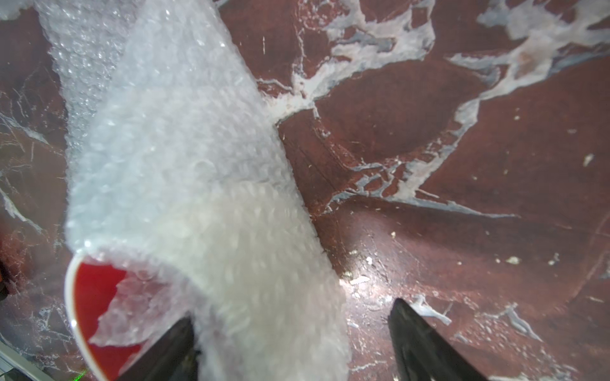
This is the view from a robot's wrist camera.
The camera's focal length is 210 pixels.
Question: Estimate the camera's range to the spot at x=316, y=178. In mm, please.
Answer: 131mm

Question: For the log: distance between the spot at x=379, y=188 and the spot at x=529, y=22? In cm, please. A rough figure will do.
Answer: 9cm

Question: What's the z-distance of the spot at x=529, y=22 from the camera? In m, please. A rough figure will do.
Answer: 0.09m

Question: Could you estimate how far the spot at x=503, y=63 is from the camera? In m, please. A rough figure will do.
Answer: 0.09m

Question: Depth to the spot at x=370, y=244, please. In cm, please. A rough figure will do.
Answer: 13cm

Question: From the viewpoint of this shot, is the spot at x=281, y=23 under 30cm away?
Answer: yes

